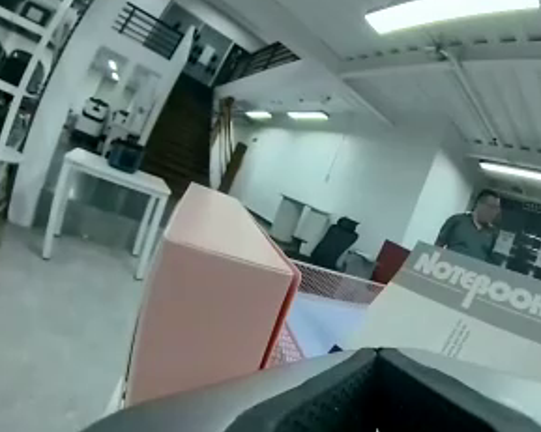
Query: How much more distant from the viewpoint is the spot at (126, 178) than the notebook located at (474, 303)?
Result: 1.95 m
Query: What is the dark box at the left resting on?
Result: A white table
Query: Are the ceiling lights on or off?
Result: The ceiling lights are on.
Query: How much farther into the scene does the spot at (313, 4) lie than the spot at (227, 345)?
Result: 2.26 m
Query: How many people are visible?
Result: One person
